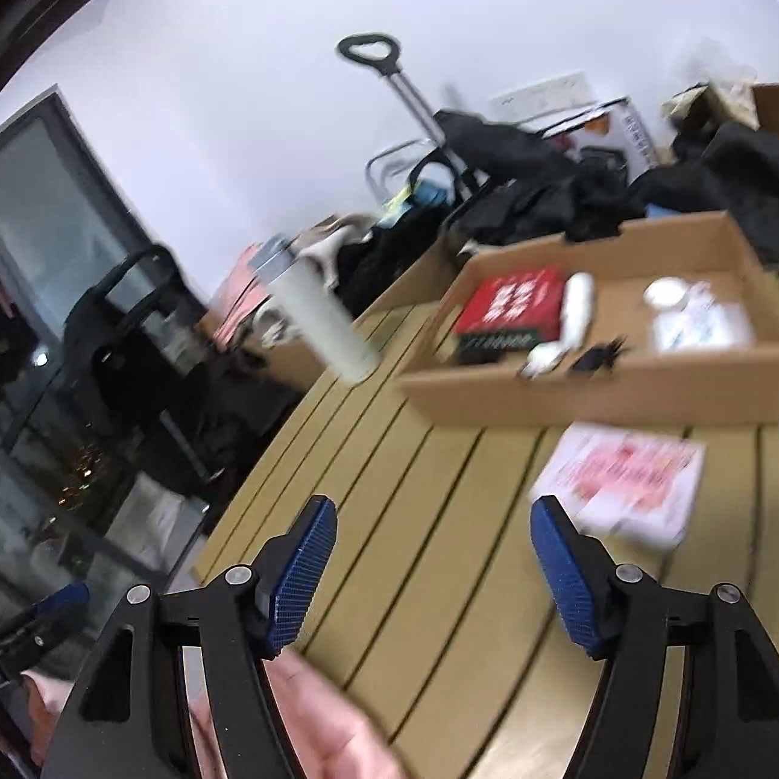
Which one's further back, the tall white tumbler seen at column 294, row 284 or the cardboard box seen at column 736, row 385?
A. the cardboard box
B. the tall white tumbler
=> B
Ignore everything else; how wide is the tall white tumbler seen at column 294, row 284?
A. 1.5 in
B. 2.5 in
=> B
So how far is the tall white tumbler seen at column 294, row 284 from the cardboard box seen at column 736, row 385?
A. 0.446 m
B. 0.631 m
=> A
